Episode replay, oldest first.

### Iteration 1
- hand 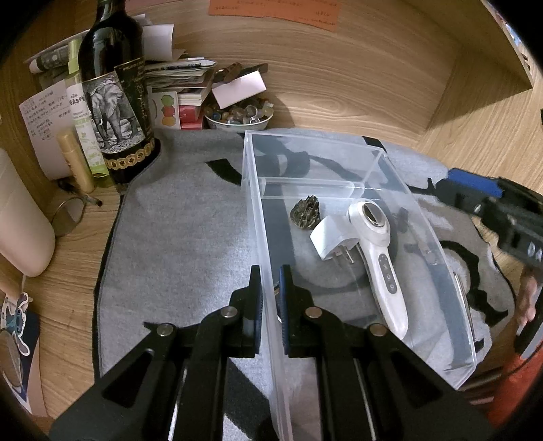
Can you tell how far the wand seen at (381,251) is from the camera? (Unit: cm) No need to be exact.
Approximately 18cm
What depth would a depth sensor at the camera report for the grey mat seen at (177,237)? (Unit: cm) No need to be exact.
Approximately 19cm
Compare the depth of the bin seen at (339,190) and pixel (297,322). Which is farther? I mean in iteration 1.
The bin seen at (339,190)

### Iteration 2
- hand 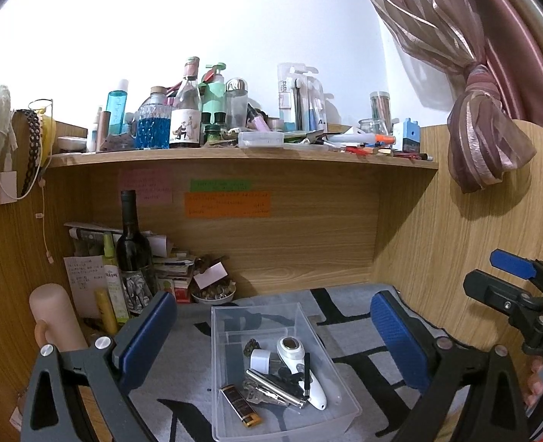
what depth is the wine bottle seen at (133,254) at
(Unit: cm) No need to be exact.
Approximately 35cm
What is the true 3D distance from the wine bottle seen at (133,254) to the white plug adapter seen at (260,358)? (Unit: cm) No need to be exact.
Approximately 27cm
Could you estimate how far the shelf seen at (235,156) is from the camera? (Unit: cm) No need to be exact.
Approximately 33cm
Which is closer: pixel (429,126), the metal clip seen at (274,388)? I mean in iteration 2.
The metal clip seen at (274,388)
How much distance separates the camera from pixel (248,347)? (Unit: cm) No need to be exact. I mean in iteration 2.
Approximately 36cm
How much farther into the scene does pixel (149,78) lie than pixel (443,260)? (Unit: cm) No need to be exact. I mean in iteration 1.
Approximately 4cm
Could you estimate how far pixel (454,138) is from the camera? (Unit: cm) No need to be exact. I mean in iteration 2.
Approximately 26cm
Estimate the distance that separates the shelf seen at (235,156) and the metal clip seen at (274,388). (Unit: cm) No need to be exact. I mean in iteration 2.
Approximately 34cm
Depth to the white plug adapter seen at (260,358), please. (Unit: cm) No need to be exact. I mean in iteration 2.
Approximately 31cm
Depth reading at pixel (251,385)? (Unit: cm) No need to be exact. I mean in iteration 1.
Approximately 12cm
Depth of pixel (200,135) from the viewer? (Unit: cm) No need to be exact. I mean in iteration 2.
Approximately 36cm
